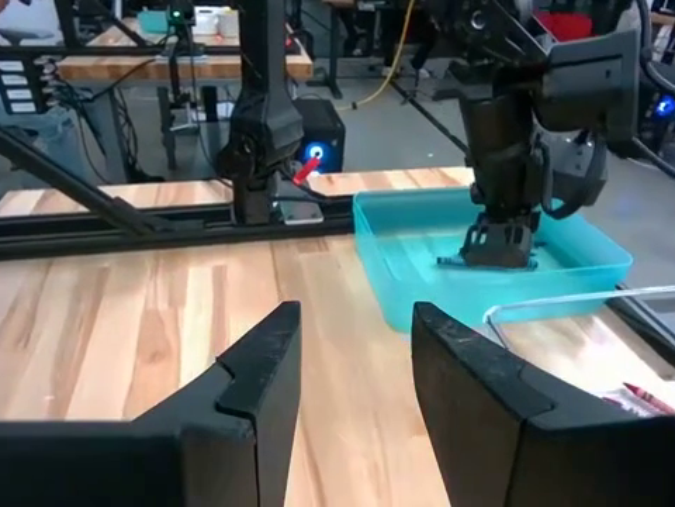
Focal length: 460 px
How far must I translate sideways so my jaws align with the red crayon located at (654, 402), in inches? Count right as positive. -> +10.7
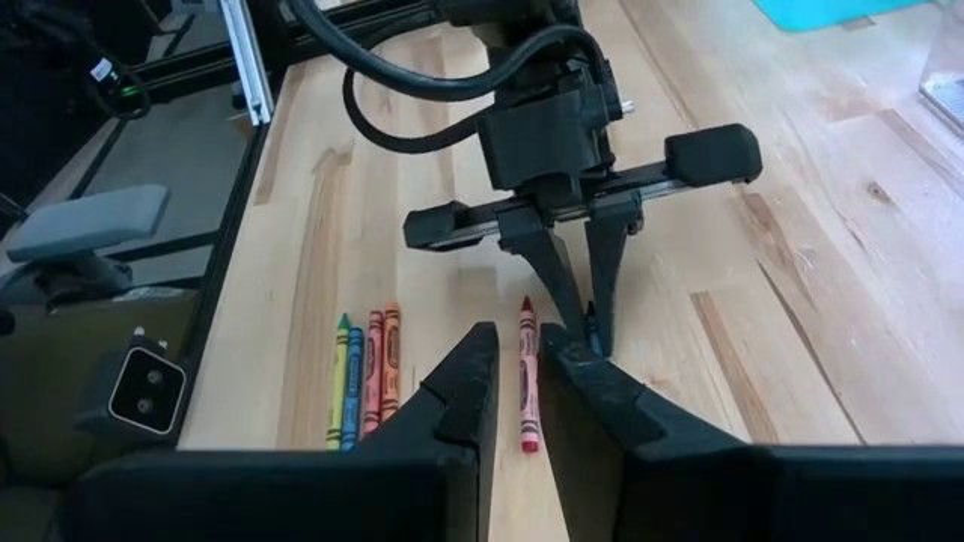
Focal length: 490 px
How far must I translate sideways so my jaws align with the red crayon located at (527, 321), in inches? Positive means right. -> +0.8
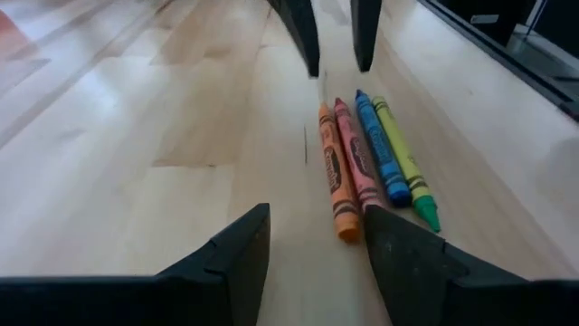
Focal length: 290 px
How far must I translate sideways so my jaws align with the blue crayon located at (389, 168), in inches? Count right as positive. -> +1.3
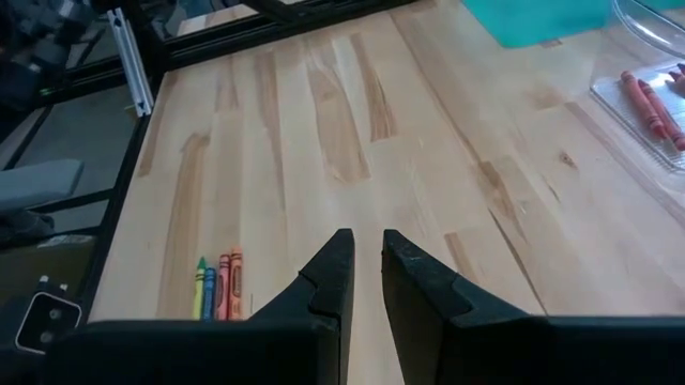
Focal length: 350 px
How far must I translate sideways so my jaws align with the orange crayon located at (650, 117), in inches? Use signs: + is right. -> +10.7
